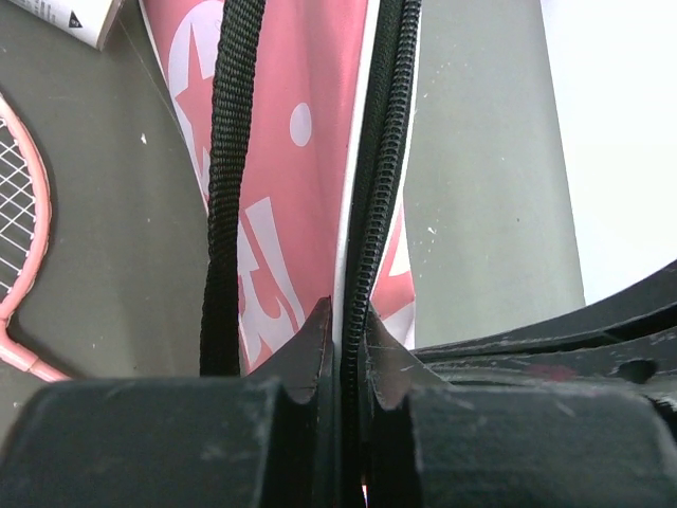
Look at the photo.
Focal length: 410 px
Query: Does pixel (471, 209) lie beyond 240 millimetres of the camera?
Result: yes
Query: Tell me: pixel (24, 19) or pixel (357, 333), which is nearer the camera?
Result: pixel (357, 333)
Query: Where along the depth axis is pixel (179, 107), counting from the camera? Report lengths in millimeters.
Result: 248
